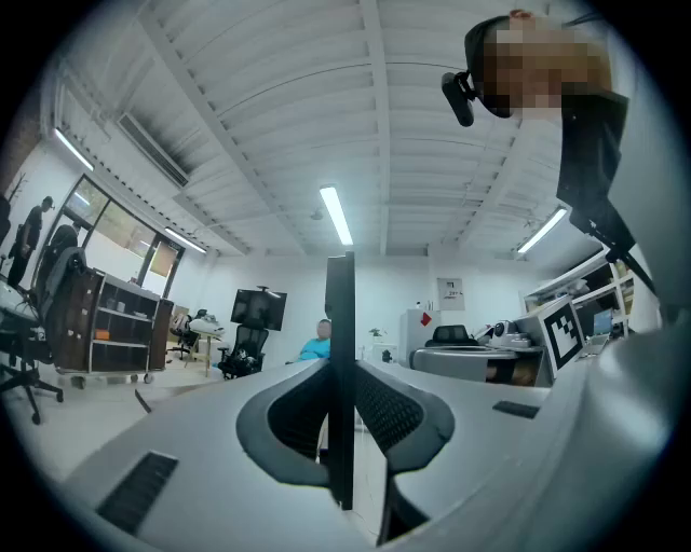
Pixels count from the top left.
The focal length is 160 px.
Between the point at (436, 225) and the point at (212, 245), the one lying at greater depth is the point at (212, 245).
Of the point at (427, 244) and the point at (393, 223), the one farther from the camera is the point at (427, 244).
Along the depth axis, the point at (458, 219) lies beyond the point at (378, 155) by 2.5 feet.
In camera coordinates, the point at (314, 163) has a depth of 5.7 feet.
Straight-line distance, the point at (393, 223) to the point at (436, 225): 2.6 feet.
